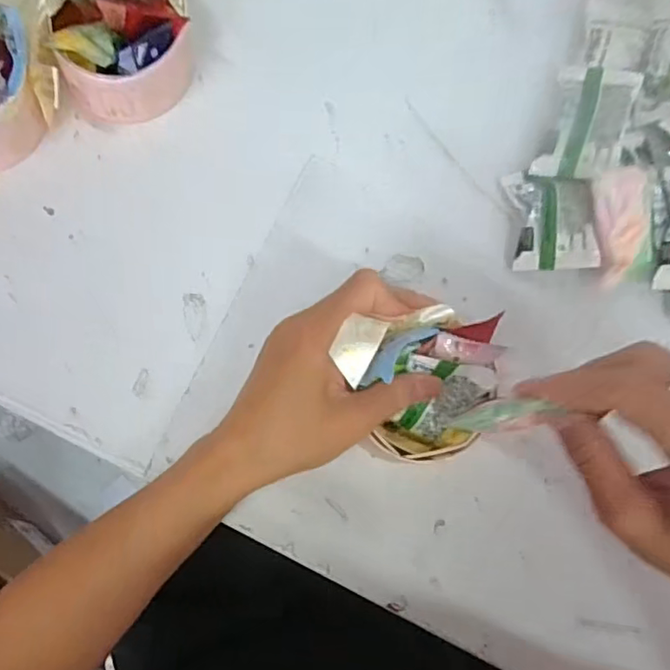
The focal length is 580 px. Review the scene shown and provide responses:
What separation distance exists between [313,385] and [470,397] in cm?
8.5

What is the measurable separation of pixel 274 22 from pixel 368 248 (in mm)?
165

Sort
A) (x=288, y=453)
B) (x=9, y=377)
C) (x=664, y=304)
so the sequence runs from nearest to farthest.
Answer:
(x=288, y=453) → (x=9, y=377) → (x=664, y=304)

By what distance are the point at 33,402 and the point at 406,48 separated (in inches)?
13.05

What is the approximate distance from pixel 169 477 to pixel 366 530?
4.99 inches

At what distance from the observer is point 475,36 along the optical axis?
1.418 ft

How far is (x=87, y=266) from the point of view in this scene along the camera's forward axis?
36.0cm

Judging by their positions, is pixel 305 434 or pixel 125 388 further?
pixel 125 388

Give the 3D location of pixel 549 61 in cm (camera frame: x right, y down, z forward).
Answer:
(12.7, -16.4, 42.5)

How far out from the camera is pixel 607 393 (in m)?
0.252

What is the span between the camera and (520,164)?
40.6 centimetres

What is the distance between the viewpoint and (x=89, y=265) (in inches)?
14.19

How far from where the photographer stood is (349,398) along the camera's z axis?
0.983 ft

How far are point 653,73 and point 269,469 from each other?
13.19 inches

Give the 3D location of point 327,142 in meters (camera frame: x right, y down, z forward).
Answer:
(-0.010, -0.119, 0.402)

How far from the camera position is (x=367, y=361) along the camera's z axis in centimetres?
27.4

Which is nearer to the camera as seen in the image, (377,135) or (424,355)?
(424,355)

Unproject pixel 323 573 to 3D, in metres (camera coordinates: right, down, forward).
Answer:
(-0.008, 0.146, 0.338)

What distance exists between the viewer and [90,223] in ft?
1.203

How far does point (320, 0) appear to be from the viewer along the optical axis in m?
0.428

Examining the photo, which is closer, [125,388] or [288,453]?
[288,453]

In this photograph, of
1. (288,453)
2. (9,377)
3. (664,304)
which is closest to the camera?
(288,453)

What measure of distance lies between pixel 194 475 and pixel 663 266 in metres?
0.306
